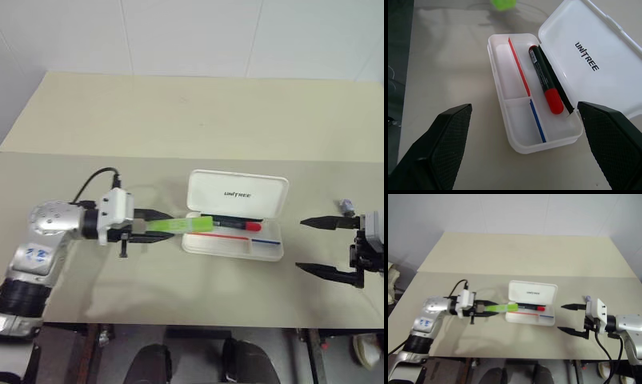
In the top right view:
So how far is the red-and-blue divider near column 526, row 86 from the point at column 503, row 26, in m?
~0.163 meters
For this image, determine the depth of the red-and-blue divider near column 526, row 86. (in m)
I'd estimate 0.226 meters.
I'd like to know which is nearer the camera: the point at column 503, row 26 or the point at column 521, row 126.
Closer: the point at column 521, row 126
